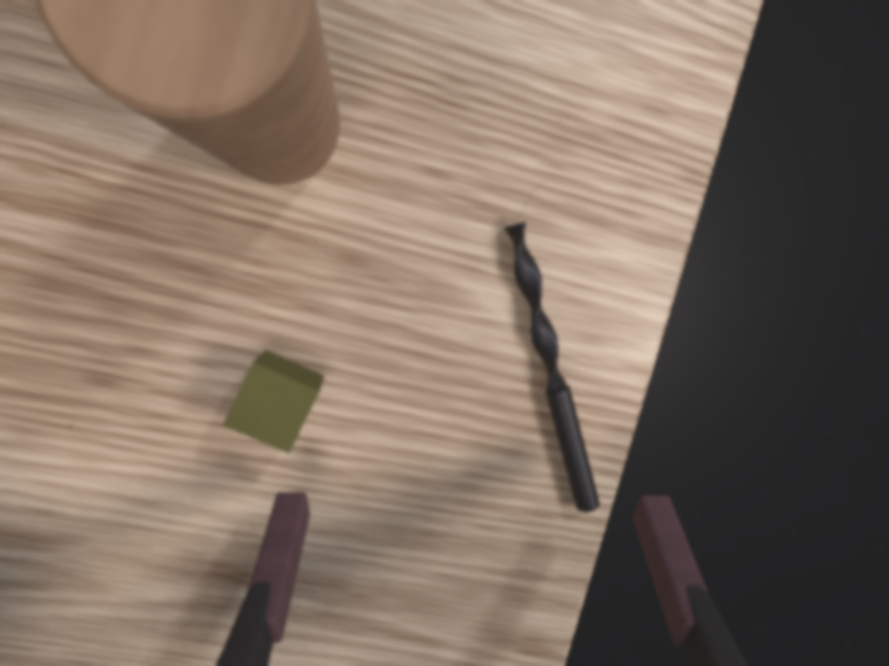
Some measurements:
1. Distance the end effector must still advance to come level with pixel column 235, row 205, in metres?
0.048 m along the approach axis.
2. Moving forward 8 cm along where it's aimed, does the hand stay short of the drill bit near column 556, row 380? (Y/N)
N
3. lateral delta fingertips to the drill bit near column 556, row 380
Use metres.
Around 0.024 m right.
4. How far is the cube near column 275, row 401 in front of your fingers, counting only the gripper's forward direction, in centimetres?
Estimated 1.3 cm.
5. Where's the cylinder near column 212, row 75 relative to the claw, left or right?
I'm going with left.
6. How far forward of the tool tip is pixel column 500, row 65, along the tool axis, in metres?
0.072 m in the pointing direction.
